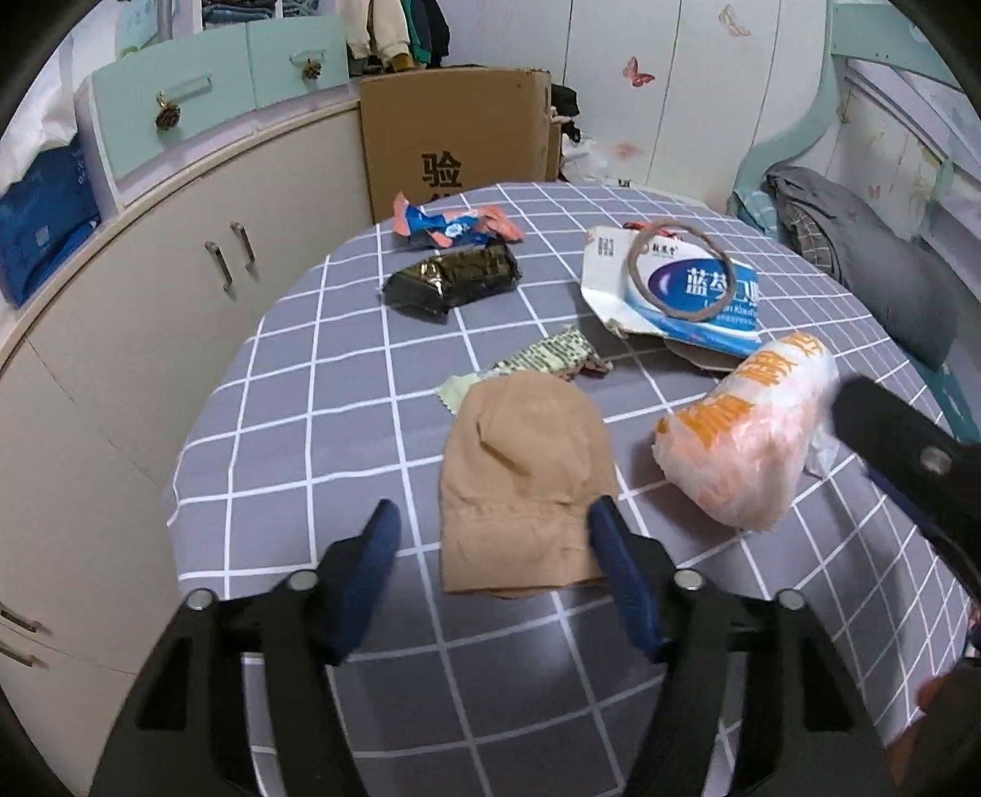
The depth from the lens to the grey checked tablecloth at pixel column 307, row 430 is 14.5 cm.
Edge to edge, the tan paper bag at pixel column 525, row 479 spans 6.2 cm.
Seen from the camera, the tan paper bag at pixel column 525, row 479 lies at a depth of 11.9 cm.
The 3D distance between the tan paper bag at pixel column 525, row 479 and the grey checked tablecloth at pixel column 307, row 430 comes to 9.3 cm.
